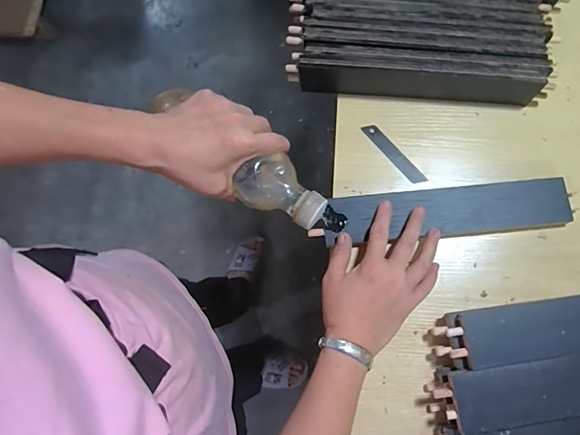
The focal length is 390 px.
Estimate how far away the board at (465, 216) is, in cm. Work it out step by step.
Edge pixels: (348, 222), (570, 201)
Physical size ≈ 26.0 cm
Size in pixels = √((570 − 348)² + (222 − 201)²) = 223 px
Distance = focal length × physical size ÷ size in pixels = 390 × 26.0 ÷ 223 = 45.5 cm
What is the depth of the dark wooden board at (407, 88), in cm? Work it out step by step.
Edge pixels: (299, 76), (538, 93)
Physical size ≈ 29.0 cm
Size in pixels = √((538 − 299)² + (93 − 76)²) = 240 px
Distance = focal length × physical size ÷ size in pixels = 390 × 29.0 ÷ 240 = 47.1 cm
